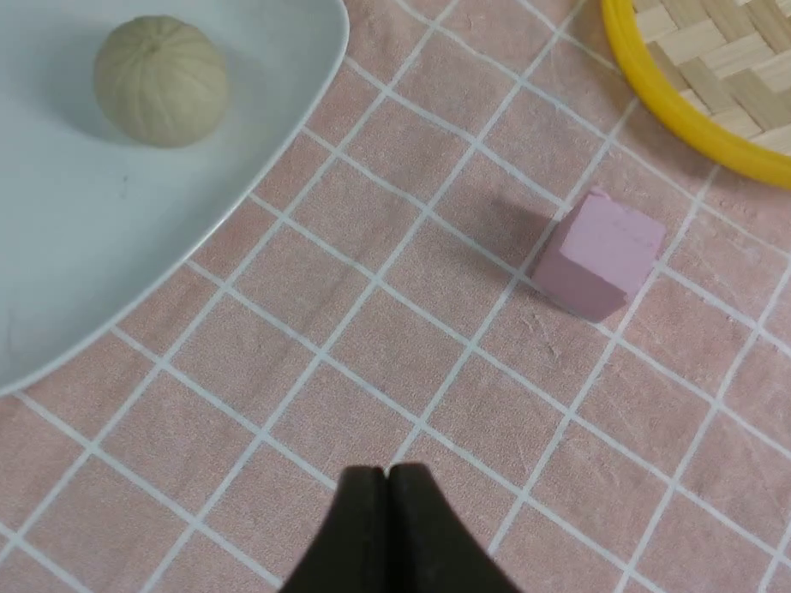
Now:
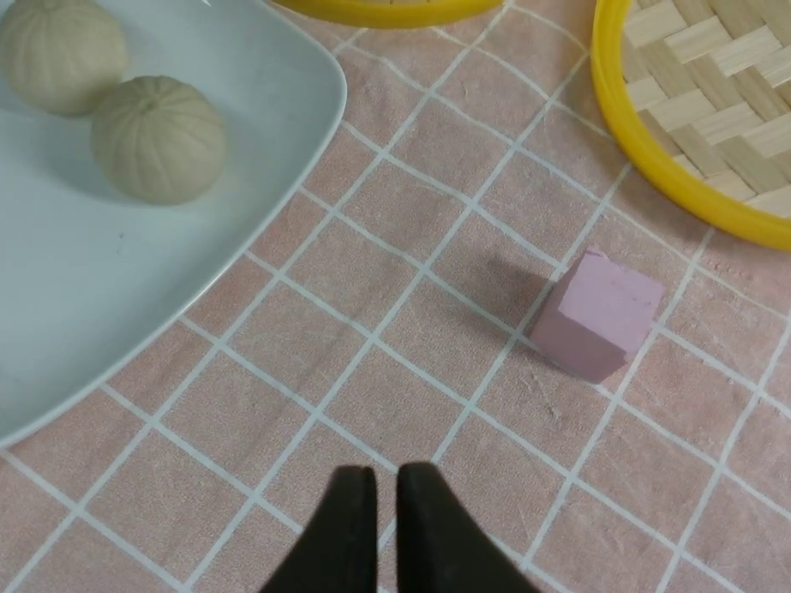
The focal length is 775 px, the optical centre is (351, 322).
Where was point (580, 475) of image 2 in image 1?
[578, 411]
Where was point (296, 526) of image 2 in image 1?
[303, 463]
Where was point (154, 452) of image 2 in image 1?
[164, 392]
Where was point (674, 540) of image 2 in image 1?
[669, 473]
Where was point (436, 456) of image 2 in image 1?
[438, 394]
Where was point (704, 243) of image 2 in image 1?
[709, 180]
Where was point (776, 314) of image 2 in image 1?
[778, 252]
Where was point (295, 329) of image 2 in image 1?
[299, 271]
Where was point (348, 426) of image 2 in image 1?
[352, 366]
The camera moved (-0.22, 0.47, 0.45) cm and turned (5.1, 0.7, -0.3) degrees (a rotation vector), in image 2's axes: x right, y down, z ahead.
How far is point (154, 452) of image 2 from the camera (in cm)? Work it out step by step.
In image 1: (164, 392)
Lens distortion: small
With the camera's turn undone = (164, 392) rotated by (-5.1, -0.7, 0.3) degrees = (151, 462)
Shift in y = 462 - 452 = 10 px
Pixels from centre = 462 - 322 = 140 px
Depth = (focal length * move down - pixels from centre * move ahead) / shift = (775 * 0.47 - 140 * 0.45) / 10 = (364.25 - 63) / 10 = 301.25 / 10 = 30.1 cm
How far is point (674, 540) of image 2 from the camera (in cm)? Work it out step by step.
In image 1: (669, 473)
Lens distortion: small
With the camera's turn undone = (669, 473) rotated by (-5.1, -0.7, 0.3) degrees = (664, 547)
Shift in x = 664 - 674 = -10 px
Pixels from centre = 664 - 351 = 313 px
Depth = (focal length * move right - pixels from centre * move ahead) / shift = (775 * (-0.22) - 313 * 0.45) / (-10) = (-170.5 - 140.85) / (-10) = -311.35 / (-10) = 31.1 cm
